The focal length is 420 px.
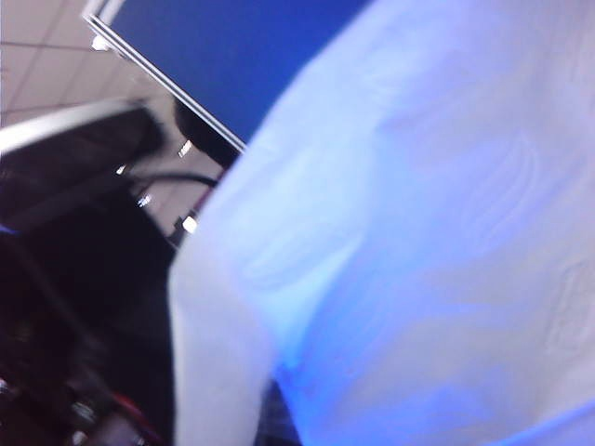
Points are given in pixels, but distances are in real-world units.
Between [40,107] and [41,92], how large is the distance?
0.148 m

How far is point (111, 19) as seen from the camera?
0.408 meters

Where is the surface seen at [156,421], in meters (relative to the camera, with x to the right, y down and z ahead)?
(-0.045, 0.062, 0.131)

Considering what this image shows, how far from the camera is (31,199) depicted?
0.128 metres

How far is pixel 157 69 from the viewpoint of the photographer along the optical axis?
418mm

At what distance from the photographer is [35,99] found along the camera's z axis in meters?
3.199

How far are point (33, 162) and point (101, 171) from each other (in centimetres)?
2.3

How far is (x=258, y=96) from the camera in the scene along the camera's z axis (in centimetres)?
41.7

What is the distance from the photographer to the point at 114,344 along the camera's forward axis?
134 mm

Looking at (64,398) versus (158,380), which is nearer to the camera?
(158,380)

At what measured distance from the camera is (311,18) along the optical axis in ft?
1.273

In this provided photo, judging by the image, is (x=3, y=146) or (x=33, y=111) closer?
(x=3, y=146)

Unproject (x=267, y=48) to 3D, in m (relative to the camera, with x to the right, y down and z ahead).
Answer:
(-0.034, -0.164, 0.401)

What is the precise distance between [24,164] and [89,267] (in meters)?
0.042

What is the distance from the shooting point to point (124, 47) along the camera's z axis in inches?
16.35

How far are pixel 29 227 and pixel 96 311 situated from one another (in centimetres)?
3.7

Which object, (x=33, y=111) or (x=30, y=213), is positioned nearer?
(x=30, y=213)
